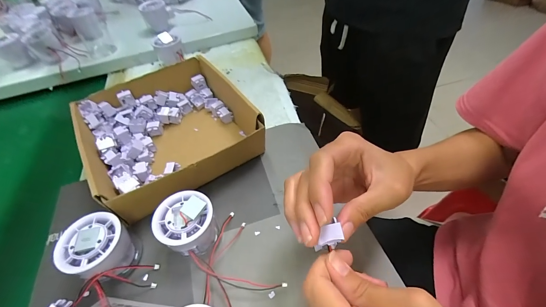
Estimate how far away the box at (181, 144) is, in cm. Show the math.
Opposite edges: (88, 185), (263, 115)
Actual size: about 26.9 cm
Apparent size = sqrt((263 - 88)^2 + (185 - 115)^2) = 188 px
Focal length: about 250 px
Distance from the camera = focal length * actual size / apparent size = 250 * 26.9 / 188 = 35.8 cm
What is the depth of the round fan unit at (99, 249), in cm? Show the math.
Opposite edges: (52, 260), (129, 234)
Actual size: about 8.3 cm
Apparent size = sqrt((129 - 52)^2 + (260 - 234)^2) = 81 px
Distance from the camera = focal length * actual size / apparent size = 250 * 8.3 / 81 = 25.6 cm
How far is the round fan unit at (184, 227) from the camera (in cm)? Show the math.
Opposite edges: (151, 223), (217, 224)
Actual size: about 6.9 cm
Apparent size = sqrt((217 - 151)^2 + (224 - 223)^2) = 66 px
Distance from the camera = focal length * actual size / apparent size = 250 * 6.9 / 66 = 26.1 cm
